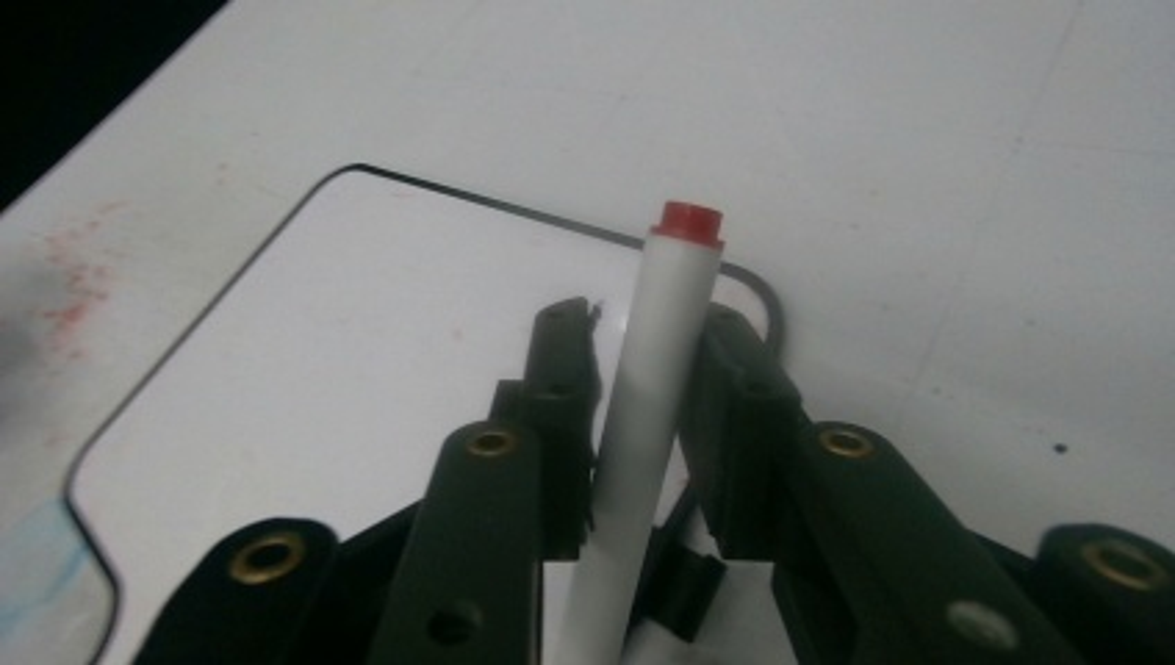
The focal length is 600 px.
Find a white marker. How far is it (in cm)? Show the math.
Location: (683, 245)
Opposite edges: (605, 429), (669, 445)
Span in the image = sqrt((669 - 605)**2 + (445 - 429)**2) = 66 px
Actual span ~ 1.0 cm
Distance = focal length * actual span / span in the image = 600 * 1.0 / 66 = 9.1 cm
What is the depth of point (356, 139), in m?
0.264
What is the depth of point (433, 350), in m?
0.181
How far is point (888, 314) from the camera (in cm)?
14.0
